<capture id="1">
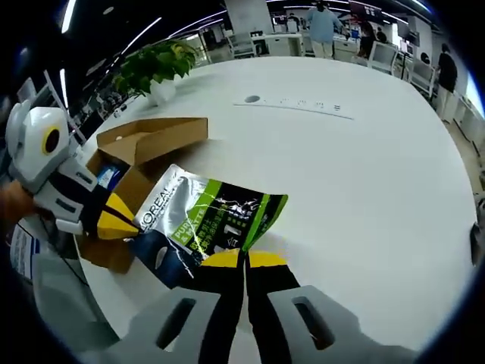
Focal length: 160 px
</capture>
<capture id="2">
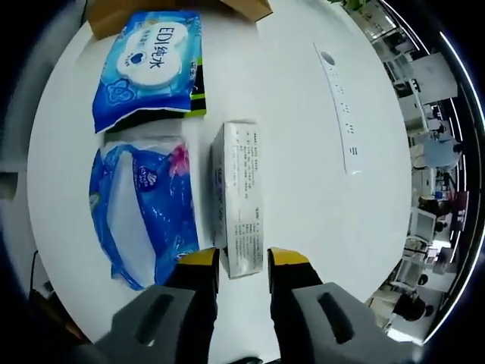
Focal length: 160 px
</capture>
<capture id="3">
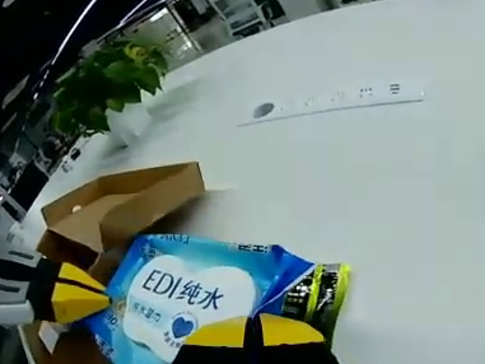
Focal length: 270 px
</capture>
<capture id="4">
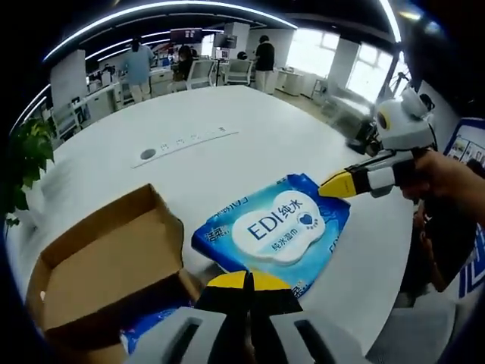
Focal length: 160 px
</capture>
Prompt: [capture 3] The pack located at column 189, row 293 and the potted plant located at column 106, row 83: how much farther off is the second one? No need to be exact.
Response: I'd say 42 cm.

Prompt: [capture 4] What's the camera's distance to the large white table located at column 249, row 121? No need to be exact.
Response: That's 48 cm.

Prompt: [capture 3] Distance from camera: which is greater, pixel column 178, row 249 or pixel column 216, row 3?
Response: Pixel column 216, row 3 is deeper.

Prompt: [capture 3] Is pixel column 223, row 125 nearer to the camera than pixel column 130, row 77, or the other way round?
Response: Pixel column 223, row 125, I think.

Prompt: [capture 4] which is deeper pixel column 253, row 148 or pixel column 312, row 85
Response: Pixel column 312, row 85 is the more distant one.

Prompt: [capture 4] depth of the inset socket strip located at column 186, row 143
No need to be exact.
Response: About 36 cm from the camera.

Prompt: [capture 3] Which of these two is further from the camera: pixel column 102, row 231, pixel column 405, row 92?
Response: Pixel column 405, row 92 sits farther back.

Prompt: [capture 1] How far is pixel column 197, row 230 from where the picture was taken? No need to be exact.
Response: Looks like 15 cm.

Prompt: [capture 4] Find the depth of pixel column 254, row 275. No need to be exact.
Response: Depth: 10 cm.

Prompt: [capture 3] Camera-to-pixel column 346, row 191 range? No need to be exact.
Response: About 24 cm from the camera.

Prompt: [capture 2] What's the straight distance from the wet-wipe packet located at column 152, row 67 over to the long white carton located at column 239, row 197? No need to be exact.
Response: Somewhere around 15 cm.

